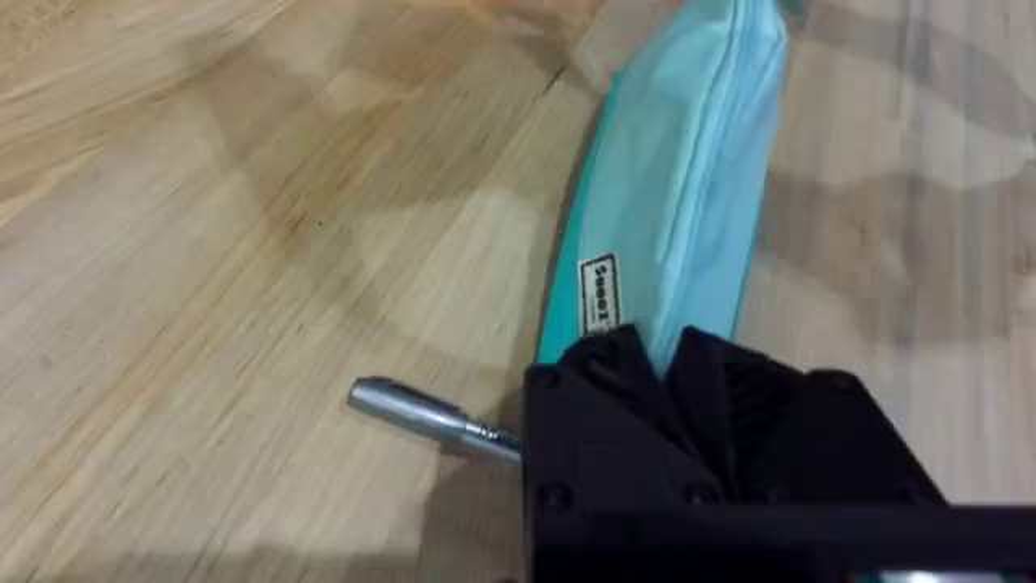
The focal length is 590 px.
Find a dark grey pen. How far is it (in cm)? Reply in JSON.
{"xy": [431, 415], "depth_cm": 22.0}
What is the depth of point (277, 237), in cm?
24.8
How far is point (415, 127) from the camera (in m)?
0.297
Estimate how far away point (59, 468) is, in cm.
19.0
